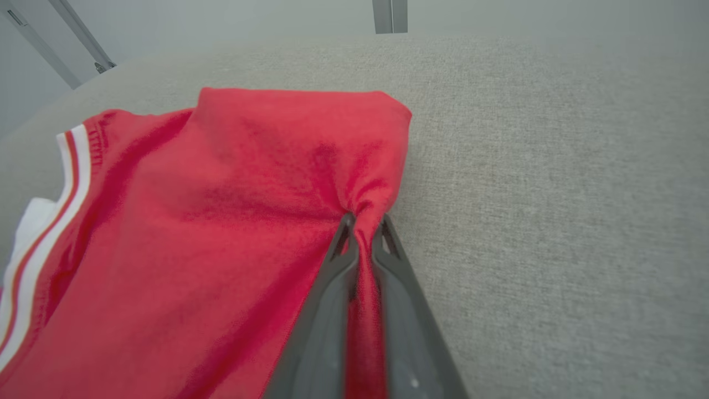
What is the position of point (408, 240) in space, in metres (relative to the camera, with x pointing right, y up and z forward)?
(0.025, -0.020, 0.126)

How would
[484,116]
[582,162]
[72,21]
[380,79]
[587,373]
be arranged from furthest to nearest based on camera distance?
[72,21], [380,79], [484,116], [582,162], [587,373]

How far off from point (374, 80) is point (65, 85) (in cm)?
94.0

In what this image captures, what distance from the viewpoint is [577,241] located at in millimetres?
114

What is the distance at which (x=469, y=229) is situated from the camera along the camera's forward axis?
0.410ft

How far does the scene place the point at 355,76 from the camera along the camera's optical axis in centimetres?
23.2

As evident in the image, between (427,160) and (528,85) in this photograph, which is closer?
(427,160)

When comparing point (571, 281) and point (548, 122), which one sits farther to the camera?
point (548, 122)

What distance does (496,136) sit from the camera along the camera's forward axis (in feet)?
0.522

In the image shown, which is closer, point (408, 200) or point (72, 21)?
point (408, 200)

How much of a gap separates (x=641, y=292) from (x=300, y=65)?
0.286m

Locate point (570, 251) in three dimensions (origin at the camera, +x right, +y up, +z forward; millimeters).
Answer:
(91, -23, 112)

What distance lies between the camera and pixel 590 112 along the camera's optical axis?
161 mm

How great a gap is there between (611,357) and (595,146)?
10.9cm

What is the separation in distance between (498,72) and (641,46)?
132mm

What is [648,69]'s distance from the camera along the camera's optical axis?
0.186 m

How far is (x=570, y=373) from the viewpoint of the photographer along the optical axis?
0.291 feet

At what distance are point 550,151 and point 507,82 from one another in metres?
0.076

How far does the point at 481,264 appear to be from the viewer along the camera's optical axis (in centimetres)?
11.5

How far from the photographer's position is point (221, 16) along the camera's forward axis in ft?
2.248

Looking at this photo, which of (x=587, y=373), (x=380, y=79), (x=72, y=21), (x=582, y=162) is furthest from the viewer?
(x=72, y=21)

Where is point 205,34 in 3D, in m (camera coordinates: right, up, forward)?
(-0.408, 0.453, 0.737)

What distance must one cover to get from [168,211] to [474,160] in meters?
0.160
